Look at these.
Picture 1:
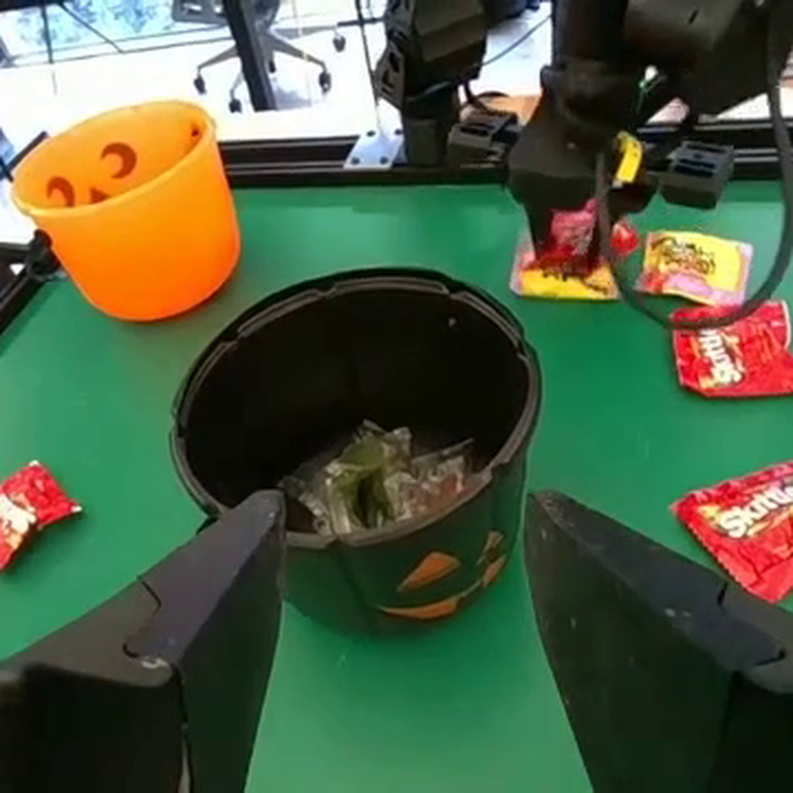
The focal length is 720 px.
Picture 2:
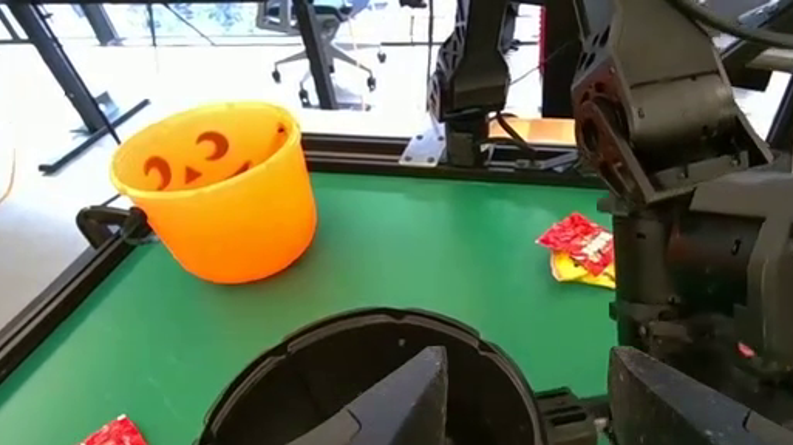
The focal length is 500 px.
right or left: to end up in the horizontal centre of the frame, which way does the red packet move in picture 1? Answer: right
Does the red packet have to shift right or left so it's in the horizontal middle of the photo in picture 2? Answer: left
